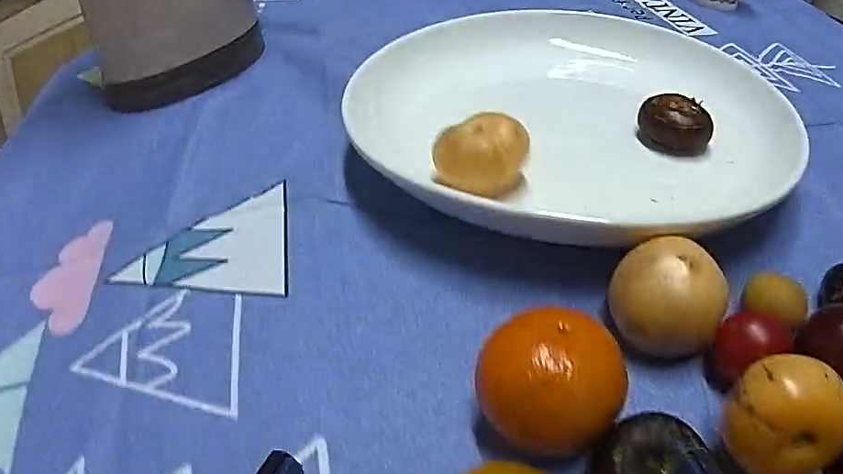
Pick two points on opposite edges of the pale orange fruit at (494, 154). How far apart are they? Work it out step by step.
Actual span ~ 4.4 cm
Edges: (434, 142), (527, 162)
Span in the image = sqrt((527 - 434)**2 + (162 - 142)**2) = 95 px
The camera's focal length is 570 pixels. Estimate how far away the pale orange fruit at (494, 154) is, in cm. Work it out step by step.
Distance = focal length * actual span / span in the image = 570 * 4.4 / 95 = 26.4 cm
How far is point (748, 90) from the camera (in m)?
0.32
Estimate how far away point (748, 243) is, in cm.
25.4
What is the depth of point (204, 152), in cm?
32.4
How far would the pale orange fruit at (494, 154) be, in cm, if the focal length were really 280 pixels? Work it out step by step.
Distance = focal length * actual span / span in the image = 280 * 4.4 / 95 = 13.0 cm
